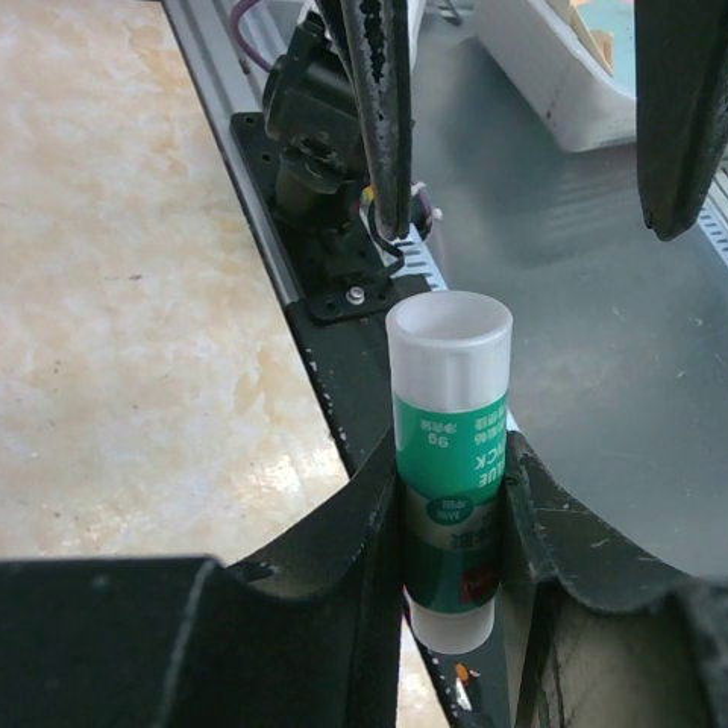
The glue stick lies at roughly 4.0 in from the camera.
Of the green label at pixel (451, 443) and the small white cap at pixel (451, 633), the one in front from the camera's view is the green label.
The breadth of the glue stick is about 0.7 in.
